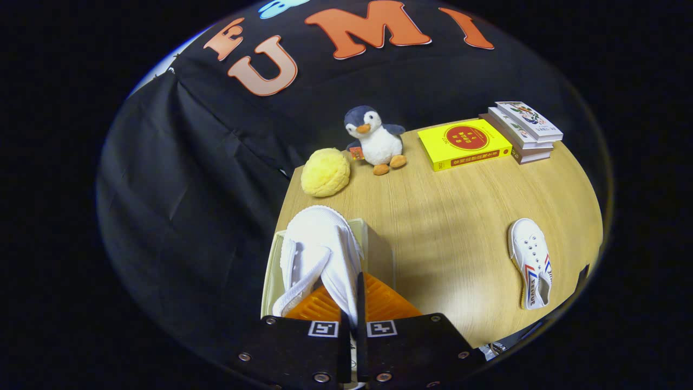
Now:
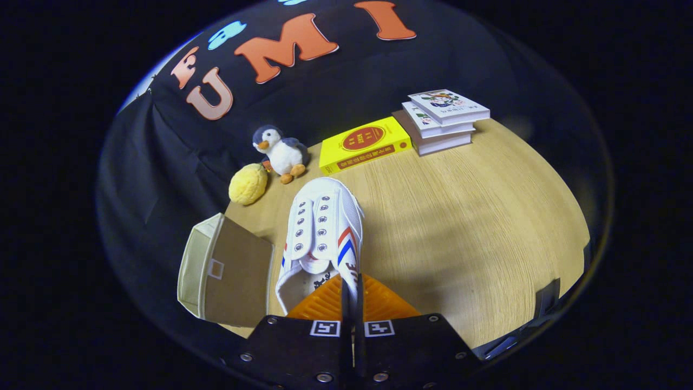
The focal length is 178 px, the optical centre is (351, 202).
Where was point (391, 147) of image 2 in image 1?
[497, 152]
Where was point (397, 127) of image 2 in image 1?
[496, 133]
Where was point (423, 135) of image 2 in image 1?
[524, 146]
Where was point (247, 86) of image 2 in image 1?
[318, 61]
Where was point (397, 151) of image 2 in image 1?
[500, 156]
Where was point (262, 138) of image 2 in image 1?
[364, 120]
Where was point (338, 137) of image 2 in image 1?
[434, 131]
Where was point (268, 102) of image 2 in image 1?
[344, 81]
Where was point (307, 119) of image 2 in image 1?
[387, 105]
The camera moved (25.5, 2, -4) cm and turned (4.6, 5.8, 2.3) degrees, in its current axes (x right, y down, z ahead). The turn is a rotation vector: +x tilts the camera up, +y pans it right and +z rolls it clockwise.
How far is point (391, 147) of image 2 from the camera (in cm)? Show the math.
In image 1: (497, 152)
Lens distortion: too large to triangulate
Estimated depth ~ 43.9 cm
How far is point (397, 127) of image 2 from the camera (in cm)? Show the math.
In image 1: (496, 133)
Lens distortion: too large to triangulate
Estimated depth ~ 46.6 cm
